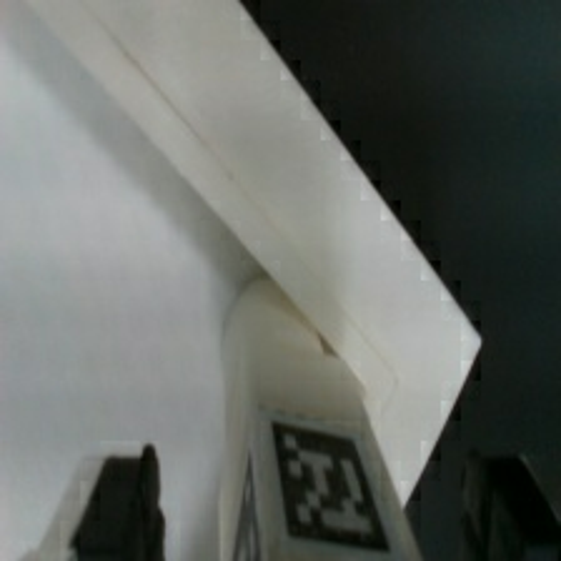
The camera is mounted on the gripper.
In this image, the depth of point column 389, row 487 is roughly 7.8 cm.
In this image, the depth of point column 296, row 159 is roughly 10.2 cm.
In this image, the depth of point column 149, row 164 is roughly 12.2 cm.
